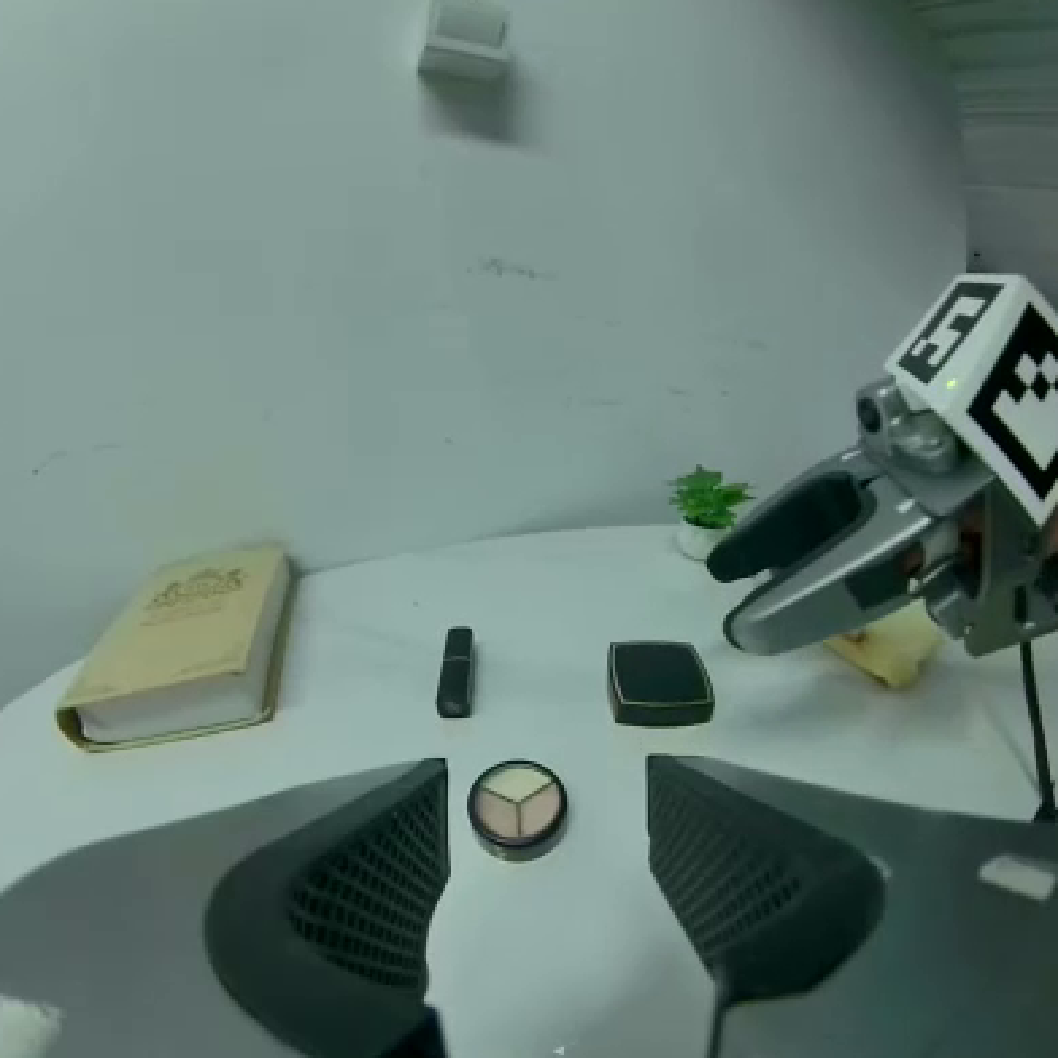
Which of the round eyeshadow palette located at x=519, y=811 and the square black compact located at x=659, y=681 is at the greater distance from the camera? square black compact
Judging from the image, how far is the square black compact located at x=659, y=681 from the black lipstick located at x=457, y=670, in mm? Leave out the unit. 135
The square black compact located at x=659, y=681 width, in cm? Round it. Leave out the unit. 7
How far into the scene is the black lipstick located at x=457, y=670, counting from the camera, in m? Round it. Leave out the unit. 0.26
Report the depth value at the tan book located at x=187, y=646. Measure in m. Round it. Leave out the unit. 0.23
